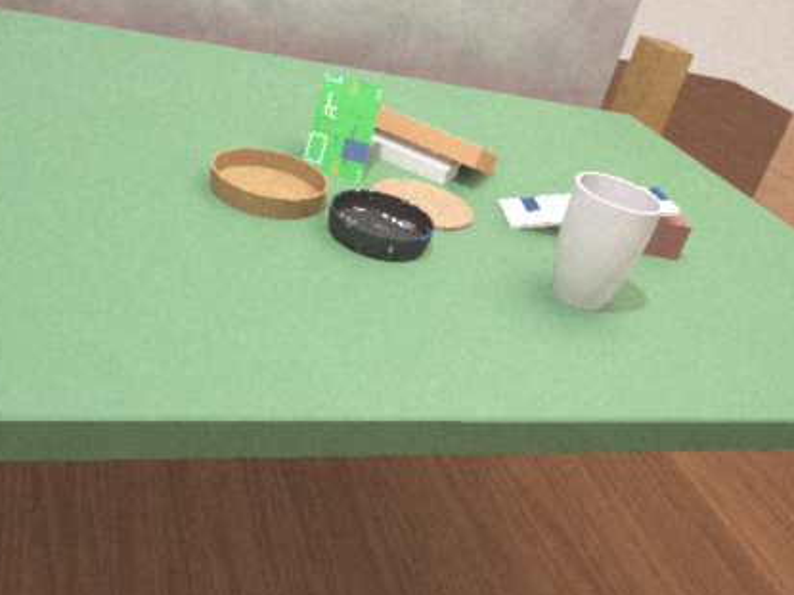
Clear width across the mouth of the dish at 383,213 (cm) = 8.3
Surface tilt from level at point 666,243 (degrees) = 90
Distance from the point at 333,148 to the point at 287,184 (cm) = 7.6
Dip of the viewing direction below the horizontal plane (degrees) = 29
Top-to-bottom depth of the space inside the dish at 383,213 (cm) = 1.6
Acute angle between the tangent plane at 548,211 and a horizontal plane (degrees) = 17
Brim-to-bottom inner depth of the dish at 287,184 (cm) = 1.7
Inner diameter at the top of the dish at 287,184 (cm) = 9.4
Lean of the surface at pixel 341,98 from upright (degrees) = 34
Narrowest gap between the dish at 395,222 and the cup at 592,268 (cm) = 9.8
